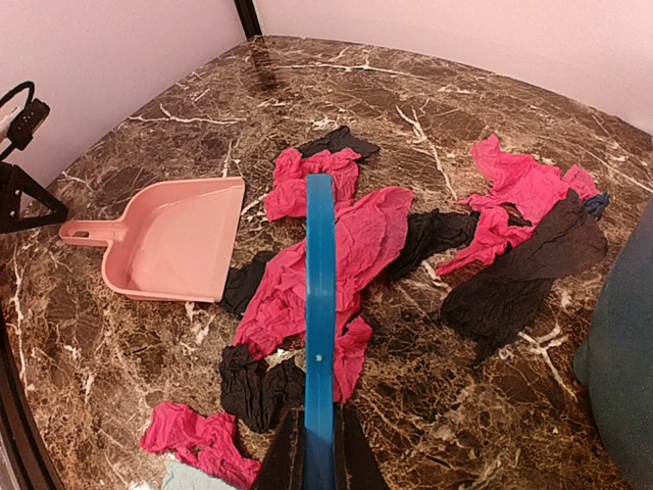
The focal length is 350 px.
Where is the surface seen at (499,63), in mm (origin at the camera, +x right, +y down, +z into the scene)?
(276, -275, 430)

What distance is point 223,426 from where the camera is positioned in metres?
0.206

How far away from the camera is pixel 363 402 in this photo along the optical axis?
0.694ft

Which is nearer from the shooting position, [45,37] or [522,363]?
[522,363]

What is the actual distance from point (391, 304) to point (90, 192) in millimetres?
445

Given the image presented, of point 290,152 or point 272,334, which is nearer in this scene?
point 272,334

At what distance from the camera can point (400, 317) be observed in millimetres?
243

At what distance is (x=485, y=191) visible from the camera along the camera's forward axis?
11.72 inches

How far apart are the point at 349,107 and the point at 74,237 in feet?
1.180

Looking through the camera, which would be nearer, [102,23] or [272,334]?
[272,334]

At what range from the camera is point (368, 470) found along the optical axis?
0.063 meters

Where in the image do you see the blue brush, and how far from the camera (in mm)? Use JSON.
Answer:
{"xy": [319, 306], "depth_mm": 88}

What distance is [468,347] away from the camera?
0.714 feet

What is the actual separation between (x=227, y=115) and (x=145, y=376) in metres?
0.365

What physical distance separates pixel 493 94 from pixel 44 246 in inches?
25.34

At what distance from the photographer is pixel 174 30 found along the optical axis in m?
0.587

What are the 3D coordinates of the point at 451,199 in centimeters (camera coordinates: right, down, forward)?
(12.1, -4.2, 29.8)

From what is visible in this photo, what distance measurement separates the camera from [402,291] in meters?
0.255
